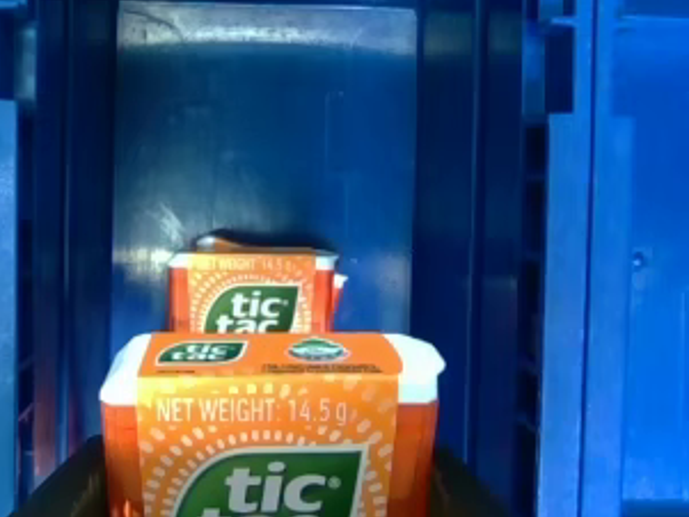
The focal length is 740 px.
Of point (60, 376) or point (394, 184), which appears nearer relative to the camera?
point (60, 376)

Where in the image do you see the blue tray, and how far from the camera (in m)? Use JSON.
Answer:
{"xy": [8, 72], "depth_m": 0.111}

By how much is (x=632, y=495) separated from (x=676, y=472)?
13 millimetres

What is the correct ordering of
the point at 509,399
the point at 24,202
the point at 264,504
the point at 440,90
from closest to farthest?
1. the point at 264,504
2. the point at 24,202
3. the point at 509,399
4. the point at 440,90

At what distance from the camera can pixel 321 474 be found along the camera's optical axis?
7.7 cm

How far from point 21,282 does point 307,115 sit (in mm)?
100

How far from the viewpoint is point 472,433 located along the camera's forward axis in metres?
0.156

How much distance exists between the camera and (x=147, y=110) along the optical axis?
186 mm

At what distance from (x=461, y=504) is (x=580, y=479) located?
0.193 feet

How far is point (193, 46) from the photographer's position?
0.186 metres

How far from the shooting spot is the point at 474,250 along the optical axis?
0.509ft

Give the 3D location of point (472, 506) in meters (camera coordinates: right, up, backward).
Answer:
(0.012, -0.023, -0.073)

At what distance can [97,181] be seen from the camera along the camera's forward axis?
165mm

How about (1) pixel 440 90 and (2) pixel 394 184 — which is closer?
(1) pixel 440 90

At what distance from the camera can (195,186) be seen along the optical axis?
19.0cm

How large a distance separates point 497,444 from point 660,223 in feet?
0.323

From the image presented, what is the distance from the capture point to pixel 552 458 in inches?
4.87

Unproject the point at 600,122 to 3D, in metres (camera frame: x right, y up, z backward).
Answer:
(0.039, 0.021, -0.119)

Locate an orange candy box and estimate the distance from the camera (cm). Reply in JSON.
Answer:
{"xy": [278, 472], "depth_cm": 7.6}
